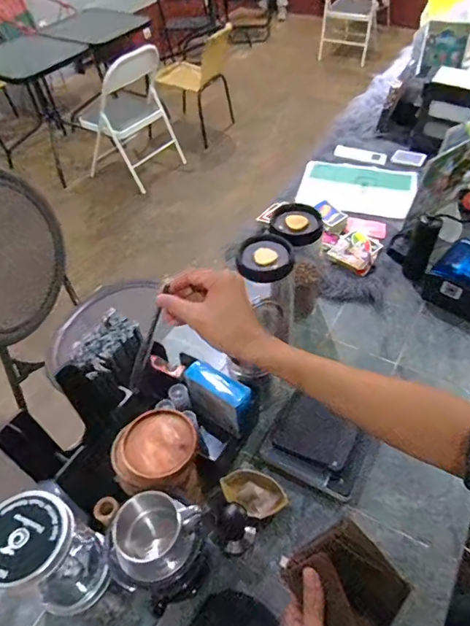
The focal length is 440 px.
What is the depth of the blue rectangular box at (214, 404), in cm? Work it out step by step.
Edge pixels: (183, 379), (251, 418)
Actual span ≈ 13.2 cm
Apparent span = √((251 - 183)² + (418 - 379)²) = 78 px
Distance = focal length × actual span / apparent span = 440 × 13.2 / 78 = 74.5 cm
